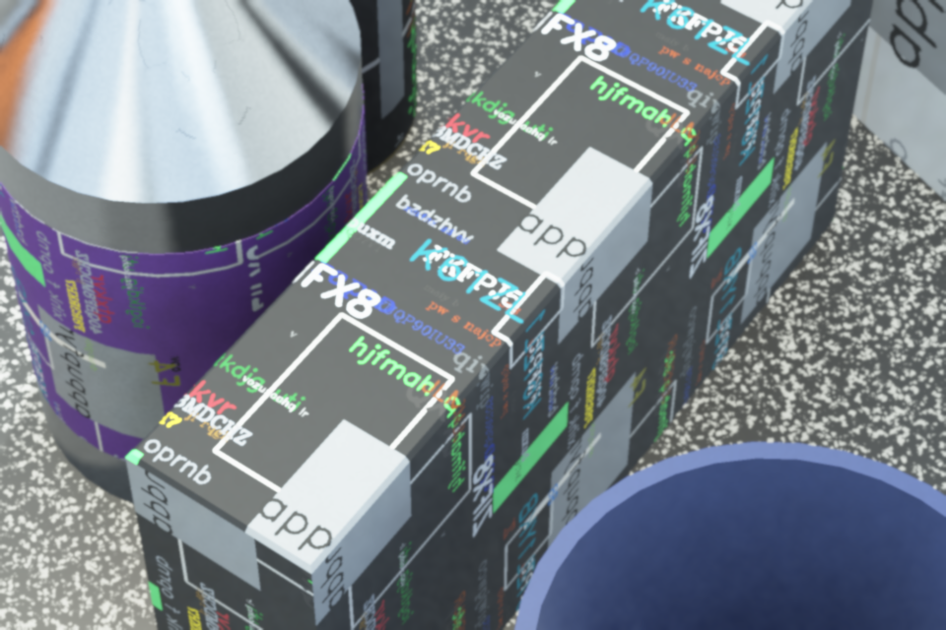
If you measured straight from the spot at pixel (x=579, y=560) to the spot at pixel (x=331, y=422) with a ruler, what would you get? 4.5 centimetres
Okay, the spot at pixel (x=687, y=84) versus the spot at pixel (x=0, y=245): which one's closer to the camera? the spot at pixel (x=687, y=84)
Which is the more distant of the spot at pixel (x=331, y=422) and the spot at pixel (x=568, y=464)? the spot at pixel (x=568, y=464)
